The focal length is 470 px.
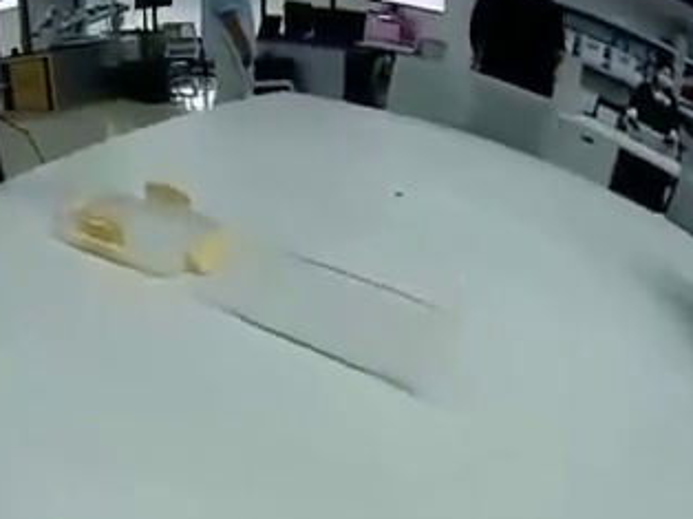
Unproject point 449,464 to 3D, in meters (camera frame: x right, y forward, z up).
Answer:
(0.069, 0.261, -0.120)

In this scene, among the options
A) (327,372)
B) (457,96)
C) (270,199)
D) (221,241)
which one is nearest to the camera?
(327,372)

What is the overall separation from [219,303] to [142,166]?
1.193 ft

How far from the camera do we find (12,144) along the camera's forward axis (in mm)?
3120

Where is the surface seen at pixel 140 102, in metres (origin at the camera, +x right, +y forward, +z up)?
(-2.060, 4.419, 1.756)

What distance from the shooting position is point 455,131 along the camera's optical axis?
1140 millimetres

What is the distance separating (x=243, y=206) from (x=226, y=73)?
2316mm

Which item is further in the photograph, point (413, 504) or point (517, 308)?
point (517, 308)

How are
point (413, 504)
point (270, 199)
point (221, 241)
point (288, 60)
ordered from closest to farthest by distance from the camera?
point (413, 504), point (221, 241), point (270, 199), point (288, 60)

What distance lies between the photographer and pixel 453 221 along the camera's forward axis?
0.587m

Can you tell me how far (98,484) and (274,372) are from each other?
0.452 feet

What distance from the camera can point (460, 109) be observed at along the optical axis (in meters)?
1.150

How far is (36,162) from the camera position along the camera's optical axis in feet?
9.044

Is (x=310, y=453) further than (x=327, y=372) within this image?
No

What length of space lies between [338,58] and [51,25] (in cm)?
335.5

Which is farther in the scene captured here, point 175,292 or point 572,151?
point 572,151

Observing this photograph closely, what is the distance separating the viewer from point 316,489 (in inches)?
9.04

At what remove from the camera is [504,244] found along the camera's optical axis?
562 millimetres

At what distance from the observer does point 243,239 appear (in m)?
0.456

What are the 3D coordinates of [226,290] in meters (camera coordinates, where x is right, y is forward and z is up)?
(-0.099, 0.374, -0.025)

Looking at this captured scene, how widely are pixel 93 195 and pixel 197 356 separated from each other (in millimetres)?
333

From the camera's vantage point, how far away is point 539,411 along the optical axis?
0.317 m

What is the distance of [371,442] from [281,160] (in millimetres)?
514
